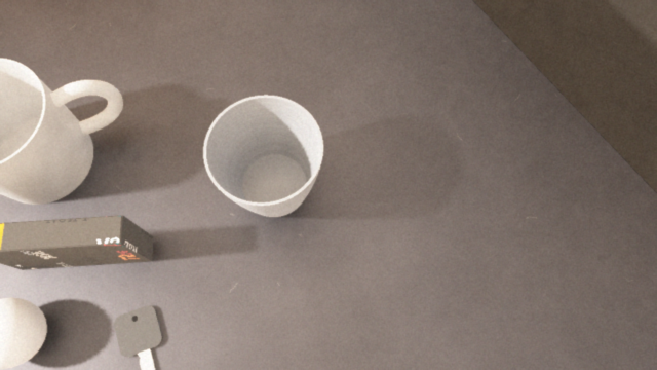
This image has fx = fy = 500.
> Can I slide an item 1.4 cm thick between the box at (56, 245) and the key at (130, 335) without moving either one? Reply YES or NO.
YES
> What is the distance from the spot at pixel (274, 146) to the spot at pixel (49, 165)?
approximately 14.9 cm
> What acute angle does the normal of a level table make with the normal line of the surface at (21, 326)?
approximately 50 degrees
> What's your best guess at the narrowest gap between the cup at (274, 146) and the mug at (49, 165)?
approximately 8.2 cm
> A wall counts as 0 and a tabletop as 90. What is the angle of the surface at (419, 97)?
approximately 90 degrees
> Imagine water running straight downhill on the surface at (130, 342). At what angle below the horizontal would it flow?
approximately 0 degrees
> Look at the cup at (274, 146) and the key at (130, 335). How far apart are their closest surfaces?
approximately 9.1 cm
